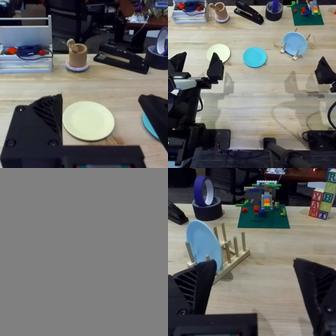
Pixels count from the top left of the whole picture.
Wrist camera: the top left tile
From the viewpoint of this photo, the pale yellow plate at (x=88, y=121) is 38.5 cm away.
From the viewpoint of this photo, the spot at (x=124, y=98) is 46.6 cm away.
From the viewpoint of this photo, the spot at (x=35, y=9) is 279.0 cm away.
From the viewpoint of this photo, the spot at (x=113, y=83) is 51.7 cm away.
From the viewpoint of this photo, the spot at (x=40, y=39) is 58.2 cm away.
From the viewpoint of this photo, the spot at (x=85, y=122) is 38.1 cm away.
